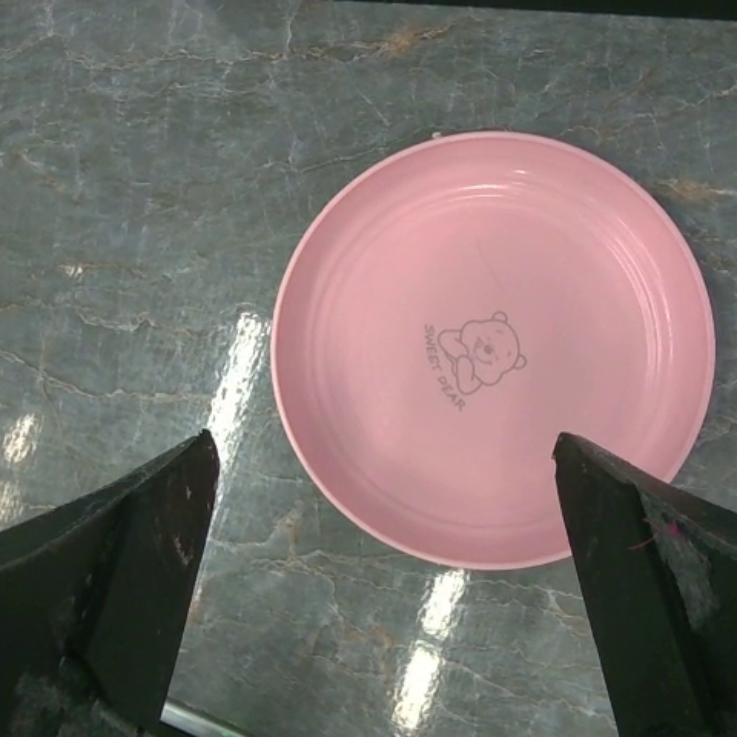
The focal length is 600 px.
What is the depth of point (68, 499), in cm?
33.2
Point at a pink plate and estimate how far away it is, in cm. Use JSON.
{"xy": [493, 295], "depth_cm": 29.4}
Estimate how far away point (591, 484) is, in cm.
12.4
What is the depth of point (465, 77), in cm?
30.7
